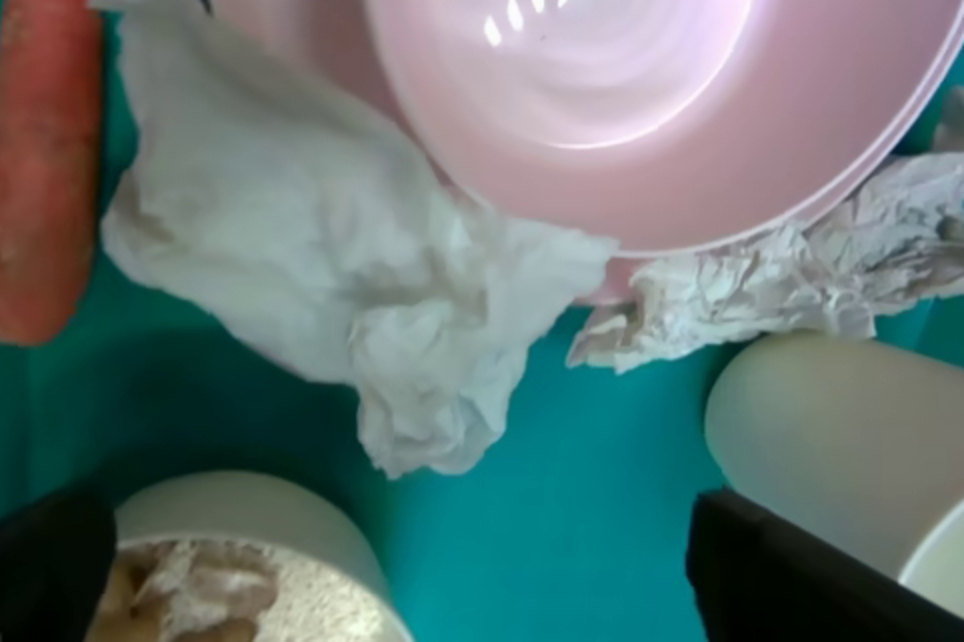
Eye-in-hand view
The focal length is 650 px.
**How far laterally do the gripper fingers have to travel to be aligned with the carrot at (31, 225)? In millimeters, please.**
85 left

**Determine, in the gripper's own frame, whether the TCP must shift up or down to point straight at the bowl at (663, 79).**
up

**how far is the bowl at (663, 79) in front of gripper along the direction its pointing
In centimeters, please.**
10.6

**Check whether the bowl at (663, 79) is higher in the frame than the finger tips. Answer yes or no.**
yes

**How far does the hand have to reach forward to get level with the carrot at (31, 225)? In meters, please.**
0.068

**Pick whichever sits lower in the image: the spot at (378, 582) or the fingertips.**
the spot at (378, 582)

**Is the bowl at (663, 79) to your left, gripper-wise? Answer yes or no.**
no

